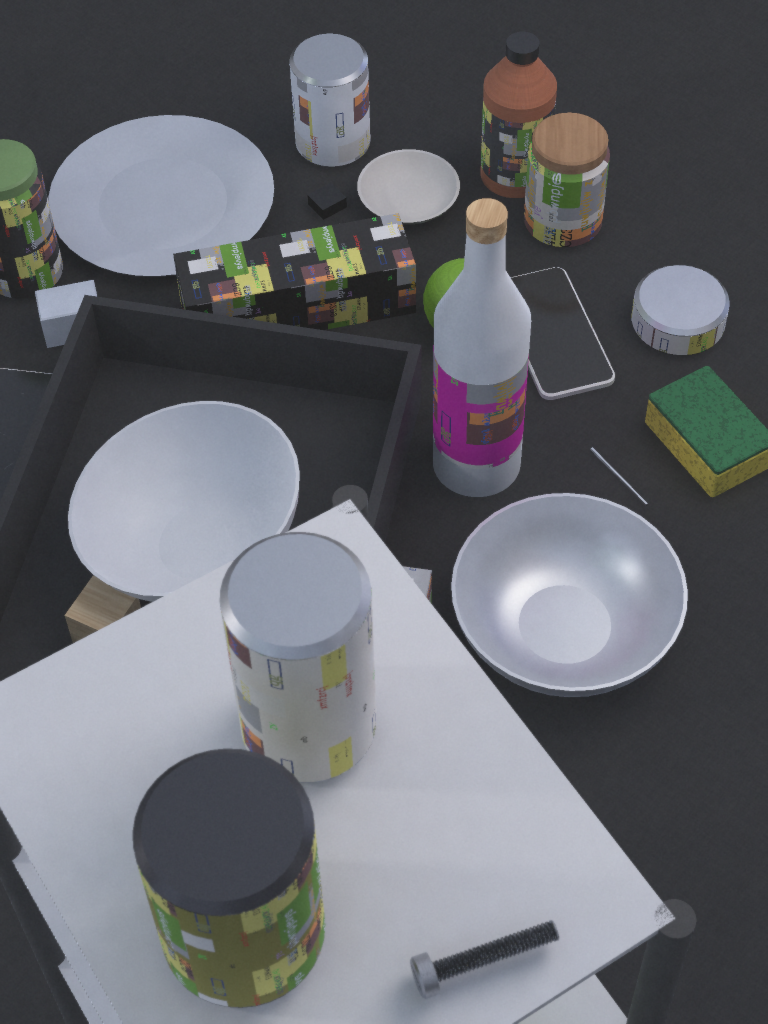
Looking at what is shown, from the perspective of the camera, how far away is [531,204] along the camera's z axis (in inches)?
66.67

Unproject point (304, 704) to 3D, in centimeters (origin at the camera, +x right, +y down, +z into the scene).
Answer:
(-3.5, 8.5, 80.4)

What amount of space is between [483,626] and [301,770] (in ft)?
2.018

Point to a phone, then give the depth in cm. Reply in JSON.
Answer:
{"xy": [561, 337], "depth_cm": 164.4}

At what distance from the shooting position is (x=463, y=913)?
83.0 centimetres

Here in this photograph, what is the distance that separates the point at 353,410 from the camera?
5.269 ft

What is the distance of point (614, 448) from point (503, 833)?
0.770 m

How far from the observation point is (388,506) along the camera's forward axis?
1512 mm

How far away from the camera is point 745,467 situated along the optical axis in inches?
60.53

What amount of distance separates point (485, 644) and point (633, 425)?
27.3 centimetres

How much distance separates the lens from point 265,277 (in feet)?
5.298

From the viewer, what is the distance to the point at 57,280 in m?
1.696

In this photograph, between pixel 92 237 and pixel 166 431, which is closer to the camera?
pixel 166 431

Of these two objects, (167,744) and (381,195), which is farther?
(381,195)

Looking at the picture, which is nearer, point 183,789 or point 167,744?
point 183,789

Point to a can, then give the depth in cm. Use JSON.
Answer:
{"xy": [302, 653], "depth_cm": 77.2}

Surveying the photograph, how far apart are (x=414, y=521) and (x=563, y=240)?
34.1 centimetres

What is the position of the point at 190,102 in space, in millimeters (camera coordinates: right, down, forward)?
(-196, -414, 1844)

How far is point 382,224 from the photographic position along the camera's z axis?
5.413ft
